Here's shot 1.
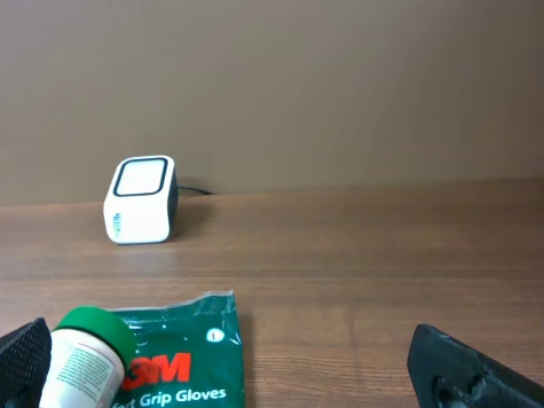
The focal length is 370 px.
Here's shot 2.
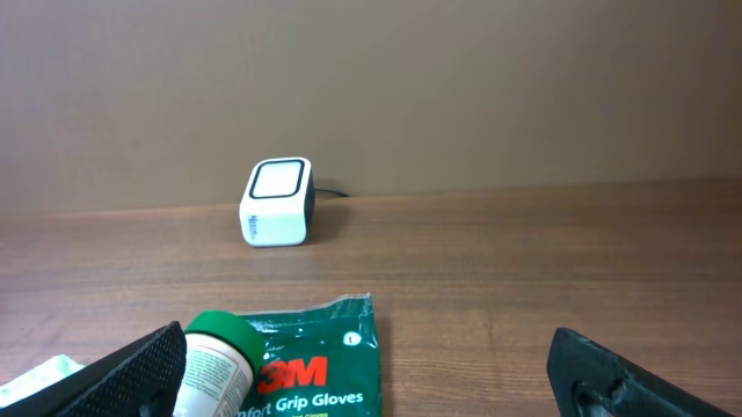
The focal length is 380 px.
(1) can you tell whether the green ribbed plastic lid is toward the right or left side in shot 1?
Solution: Left.
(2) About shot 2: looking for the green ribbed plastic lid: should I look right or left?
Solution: Left.
